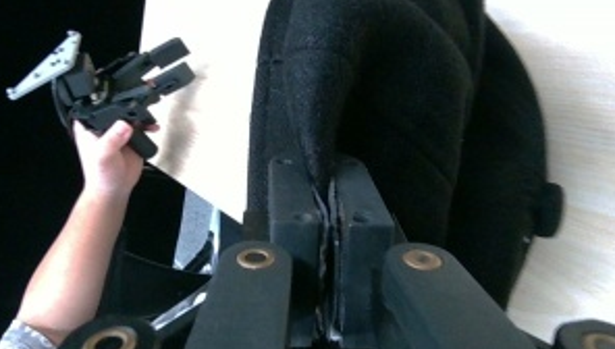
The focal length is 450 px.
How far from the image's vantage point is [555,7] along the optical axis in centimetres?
23.3

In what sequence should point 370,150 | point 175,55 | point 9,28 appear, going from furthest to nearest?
point 9,28, point 175,55, point 370,150

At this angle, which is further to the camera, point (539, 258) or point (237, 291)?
point (539, 258)

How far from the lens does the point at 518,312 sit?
24.9 centimetres

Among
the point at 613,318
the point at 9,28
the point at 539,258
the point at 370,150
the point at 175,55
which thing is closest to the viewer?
the point at 370,150

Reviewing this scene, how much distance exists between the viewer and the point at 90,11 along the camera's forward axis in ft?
4.07

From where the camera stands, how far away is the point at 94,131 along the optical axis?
46.7 centimetres

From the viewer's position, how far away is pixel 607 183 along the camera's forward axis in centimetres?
21.7

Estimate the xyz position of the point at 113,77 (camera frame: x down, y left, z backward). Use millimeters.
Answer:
(-108, 216, -483)

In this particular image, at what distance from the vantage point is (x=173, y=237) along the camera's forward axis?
183.0 cm

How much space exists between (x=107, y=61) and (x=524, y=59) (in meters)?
1.32

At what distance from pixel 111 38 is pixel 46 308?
1019 millimetres

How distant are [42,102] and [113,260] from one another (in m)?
0.90

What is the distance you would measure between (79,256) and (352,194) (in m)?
0.51

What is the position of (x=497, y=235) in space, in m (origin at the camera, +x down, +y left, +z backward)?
(0.028, -0.086, -0.215)

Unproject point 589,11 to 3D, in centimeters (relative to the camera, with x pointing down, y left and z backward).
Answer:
(-7.8, -13.4, -22.2)

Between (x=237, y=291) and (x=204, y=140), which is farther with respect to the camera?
(x=204, y=140)

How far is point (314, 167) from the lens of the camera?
98mm

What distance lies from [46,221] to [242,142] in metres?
1.17

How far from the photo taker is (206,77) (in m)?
0.51

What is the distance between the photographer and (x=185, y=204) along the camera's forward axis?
1818 millimetres

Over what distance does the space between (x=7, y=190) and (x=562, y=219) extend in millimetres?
1410

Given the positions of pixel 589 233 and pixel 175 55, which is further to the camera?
pixel 175 55
